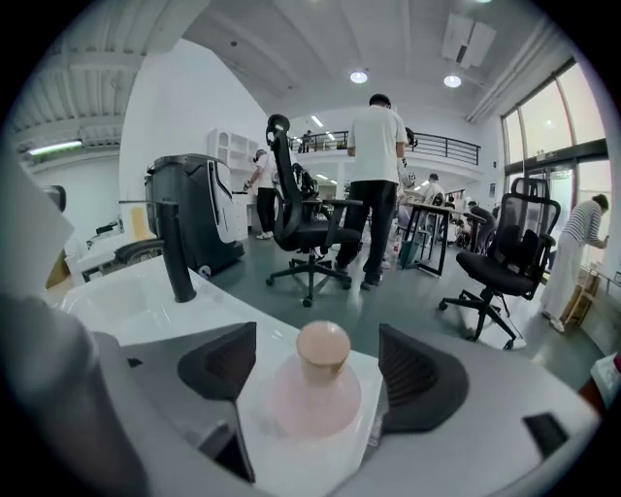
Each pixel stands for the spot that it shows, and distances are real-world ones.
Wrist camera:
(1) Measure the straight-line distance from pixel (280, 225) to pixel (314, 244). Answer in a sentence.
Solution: Taking depth into account, pixel (280, 225) and pixel (314, 244) are 25.5 cm apart.
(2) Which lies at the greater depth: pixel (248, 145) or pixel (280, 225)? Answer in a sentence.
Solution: As for pixel (248, 145) and pixel (280, 225), the farther away is pixel (248, 145).
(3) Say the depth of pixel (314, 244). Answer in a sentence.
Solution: Pixel (314, 244) lies at roughly 89.4 cm from the camera.
